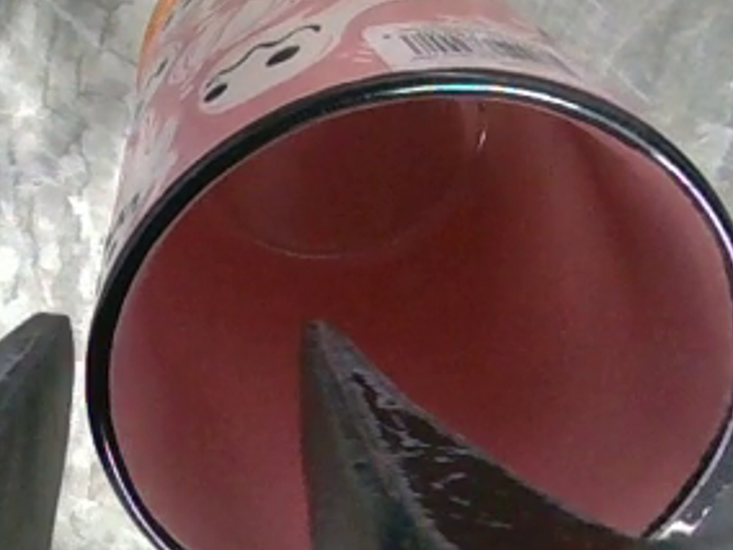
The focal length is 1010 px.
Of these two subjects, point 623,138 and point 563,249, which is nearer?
point 623,138

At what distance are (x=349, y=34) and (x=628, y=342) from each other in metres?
0.070

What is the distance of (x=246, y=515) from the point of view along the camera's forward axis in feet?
0.496

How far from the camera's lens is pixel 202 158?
4.60 inches

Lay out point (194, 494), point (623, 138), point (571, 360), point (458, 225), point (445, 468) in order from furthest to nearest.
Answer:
point (458, 225) → point (571, 360) → point (194, 494) → point (623, 138) → point (445, 468)

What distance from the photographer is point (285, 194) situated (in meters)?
0.242

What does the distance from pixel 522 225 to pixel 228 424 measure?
3.15 inches

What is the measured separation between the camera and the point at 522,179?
0.218m

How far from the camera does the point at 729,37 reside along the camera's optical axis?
0.253 meters

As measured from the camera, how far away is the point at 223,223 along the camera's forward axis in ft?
0.784

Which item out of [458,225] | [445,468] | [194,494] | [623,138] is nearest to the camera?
[445,468]

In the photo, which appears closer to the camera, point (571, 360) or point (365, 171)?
point (571, 360)

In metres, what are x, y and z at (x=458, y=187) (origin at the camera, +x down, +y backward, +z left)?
(-0.021, -0.244, -0.021)

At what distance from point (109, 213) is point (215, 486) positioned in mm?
118

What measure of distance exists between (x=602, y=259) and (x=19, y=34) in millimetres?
139

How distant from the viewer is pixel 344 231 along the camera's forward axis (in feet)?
0.812

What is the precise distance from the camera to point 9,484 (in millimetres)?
81

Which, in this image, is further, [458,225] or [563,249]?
[458,225]

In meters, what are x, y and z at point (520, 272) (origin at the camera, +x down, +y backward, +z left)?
(-0.001, -0.208, -0.030)

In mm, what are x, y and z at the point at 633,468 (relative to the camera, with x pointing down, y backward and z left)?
(28, -158, -39)

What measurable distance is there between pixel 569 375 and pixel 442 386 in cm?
2.8

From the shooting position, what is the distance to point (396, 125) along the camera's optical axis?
9.40 inches
